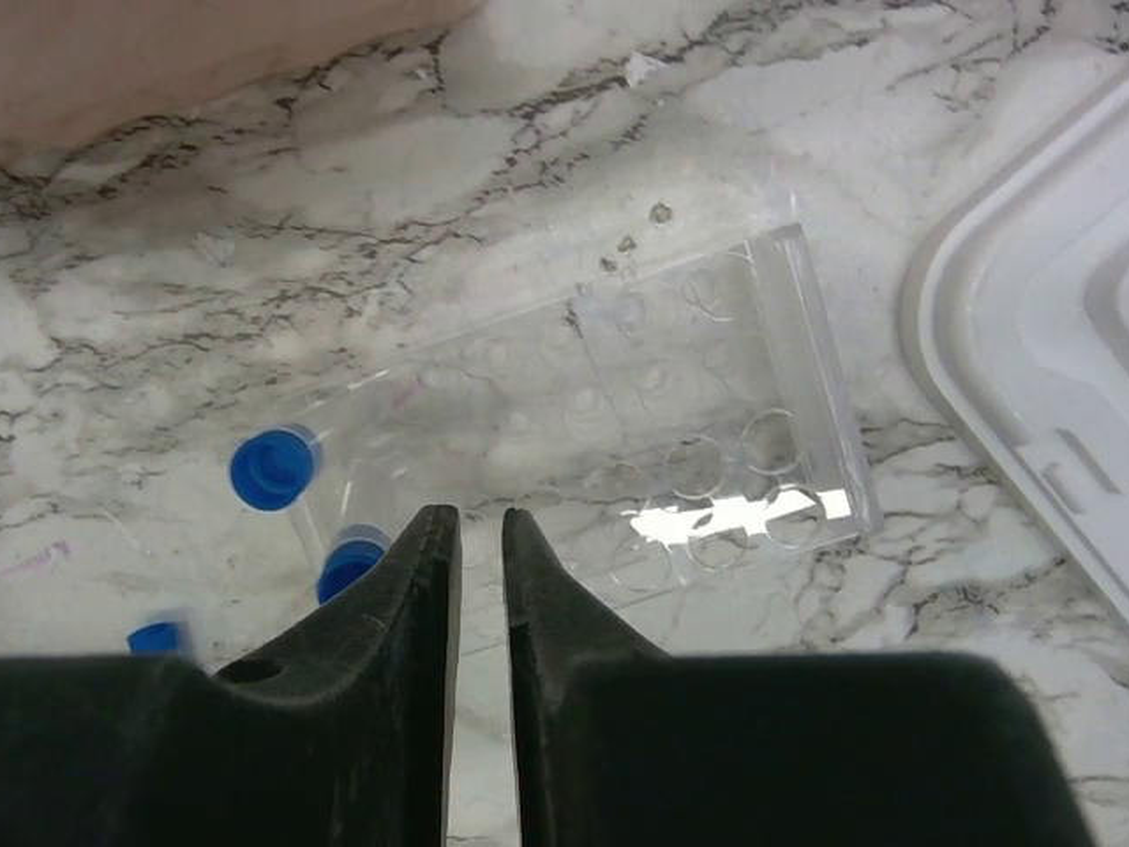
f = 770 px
Query: Of the blue cap at [276, 459] or the white lid, which one would someone be wrong to call the one on the right in this photo?
Result: The blue cap.
Query: With focus locked on the blue cap at [276, 459], does the white lid sit in front of the focus or behind the focus?
Result: Behind the focus.
Query: If the column index for the white lid were accidentally copied from the blue cap at [276, 459], would it be too large or too small, with columns numbered left to right?
Result: Too small.
Query: In a NumPy image array indexed as img[row, col] with row 0 at the top, is the row index of the blue cap at [276, 459] smaller than that of the white lid?
Result: No.
